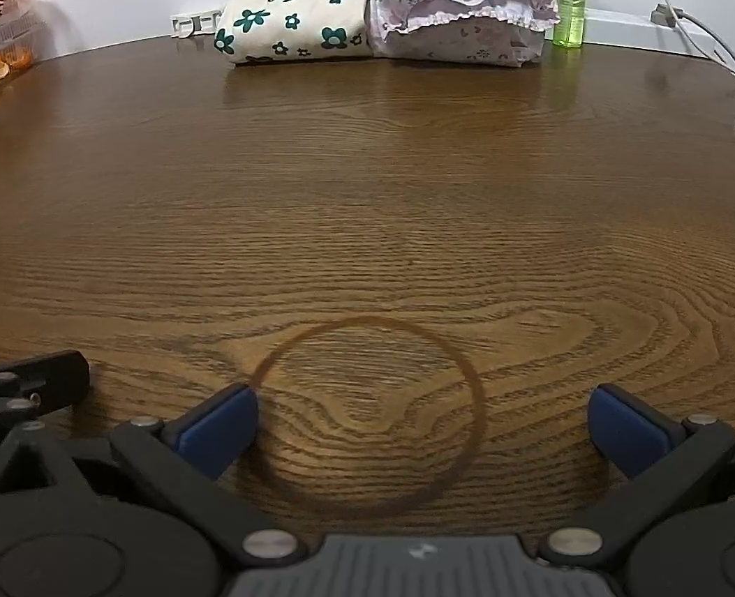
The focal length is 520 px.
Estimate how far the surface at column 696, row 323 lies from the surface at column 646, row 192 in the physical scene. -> Close to 110 millimeters.
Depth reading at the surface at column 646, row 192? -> It's roughly 265 millimeters from the lens.
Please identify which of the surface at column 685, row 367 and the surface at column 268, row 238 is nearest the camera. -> The nearer one is the surface at column 685, row 367.
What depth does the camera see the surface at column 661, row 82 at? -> I'd say 426 millimeters.
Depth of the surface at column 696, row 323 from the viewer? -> It's about 185 millimeters away.
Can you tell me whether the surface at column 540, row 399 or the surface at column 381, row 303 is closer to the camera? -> That's the surface at column 540, row 399.
